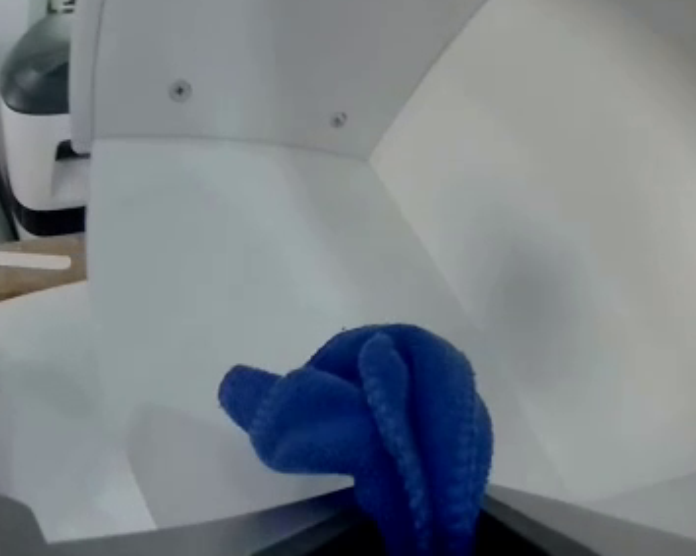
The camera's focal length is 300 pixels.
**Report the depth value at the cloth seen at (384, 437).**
69 mm

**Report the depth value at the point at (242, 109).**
222 mm

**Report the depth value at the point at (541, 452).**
176 mm

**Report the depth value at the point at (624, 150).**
129 mm

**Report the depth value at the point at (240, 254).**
189 mm

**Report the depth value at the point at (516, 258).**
196 mm

